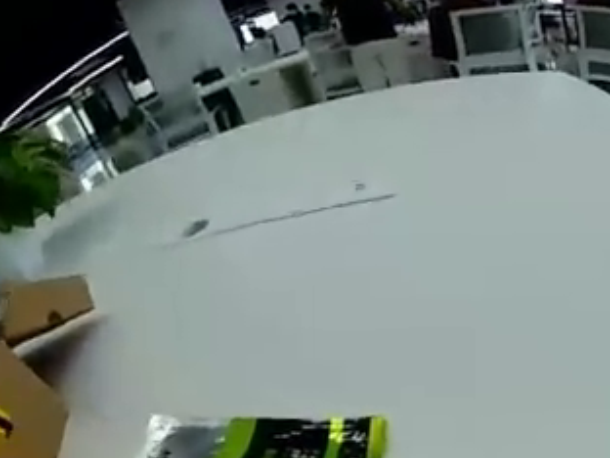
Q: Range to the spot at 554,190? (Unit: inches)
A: 13.9 in
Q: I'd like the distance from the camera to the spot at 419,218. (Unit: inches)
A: 14.7 in
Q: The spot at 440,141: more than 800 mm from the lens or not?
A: No
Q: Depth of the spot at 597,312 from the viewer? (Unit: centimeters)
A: 21.3 cm
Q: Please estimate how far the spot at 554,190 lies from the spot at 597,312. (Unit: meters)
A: 0.174 m
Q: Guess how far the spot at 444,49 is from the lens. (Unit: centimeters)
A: 232.3 cm
